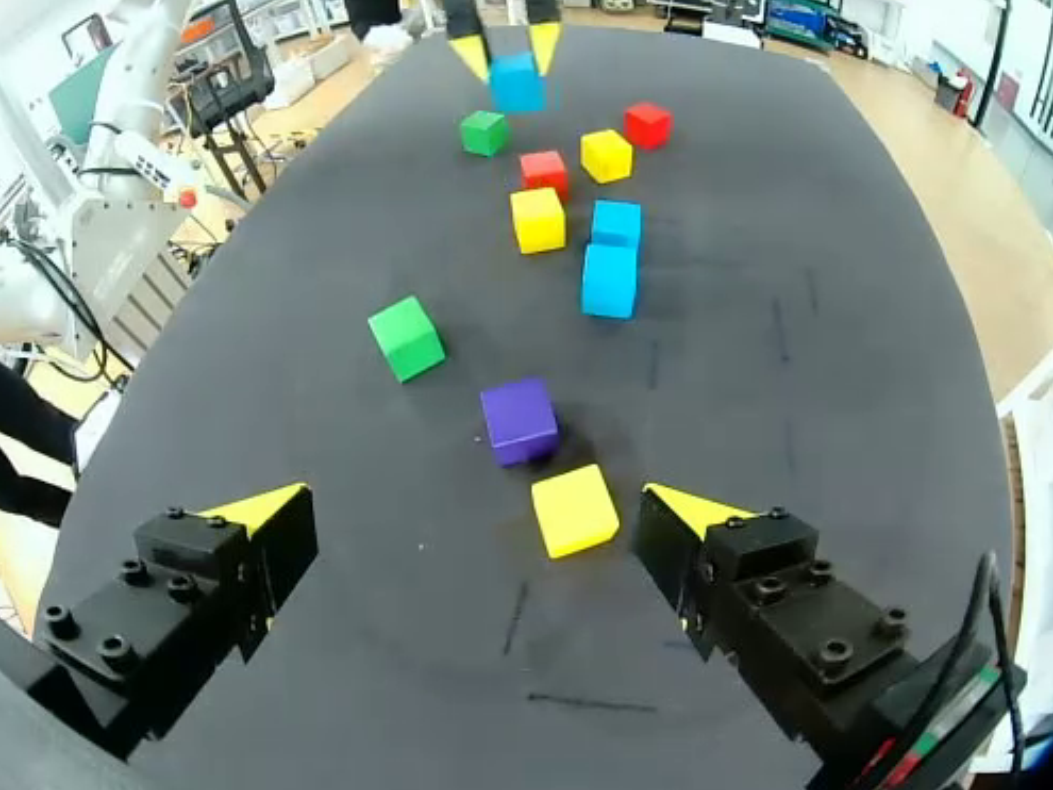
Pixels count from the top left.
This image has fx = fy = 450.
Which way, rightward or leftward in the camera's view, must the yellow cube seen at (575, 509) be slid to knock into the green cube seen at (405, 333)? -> Leftward.
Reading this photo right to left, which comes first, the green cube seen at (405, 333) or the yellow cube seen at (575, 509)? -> The yellow cube.
